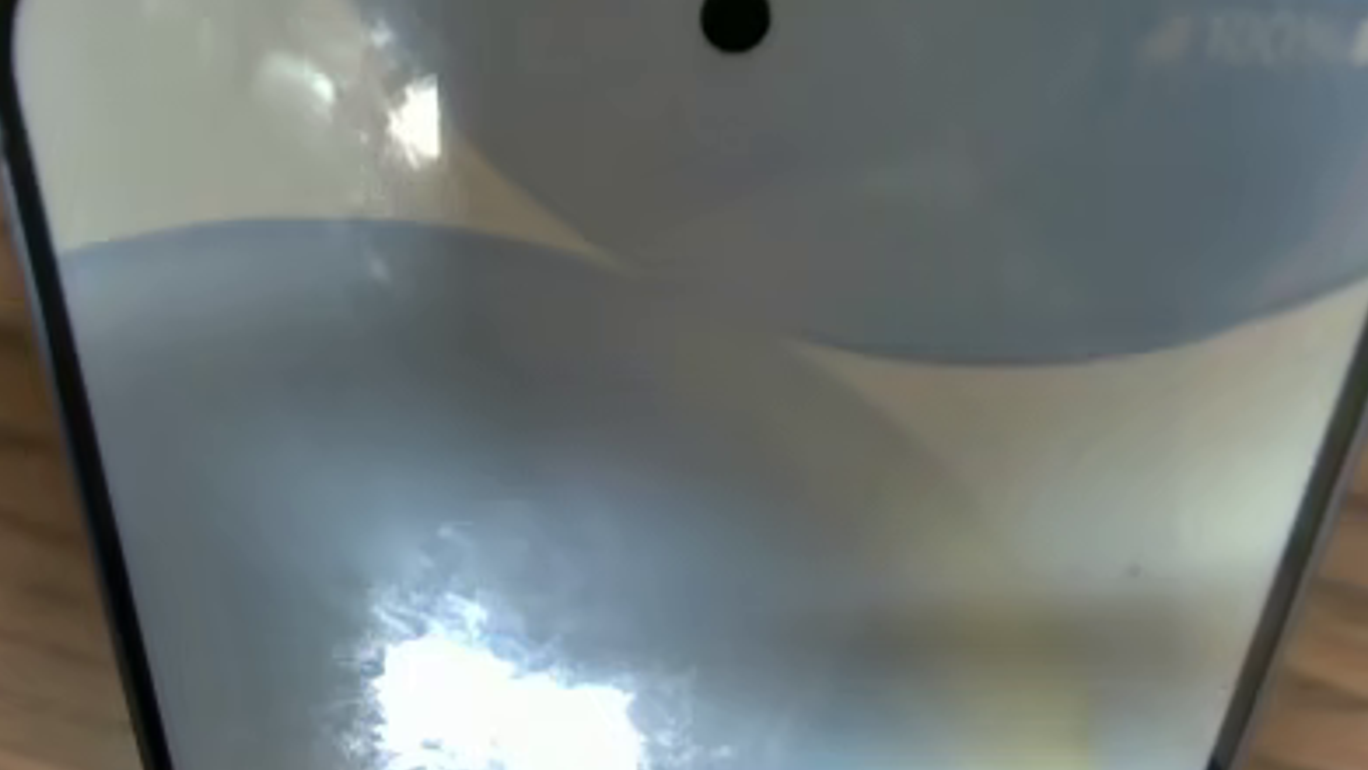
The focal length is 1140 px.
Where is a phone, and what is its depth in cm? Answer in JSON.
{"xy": [722, 295], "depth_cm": 6.3}
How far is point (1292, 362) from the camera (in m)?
0.06
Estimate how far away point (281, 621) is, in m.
0.07
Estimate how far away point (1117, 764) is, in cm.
7.7
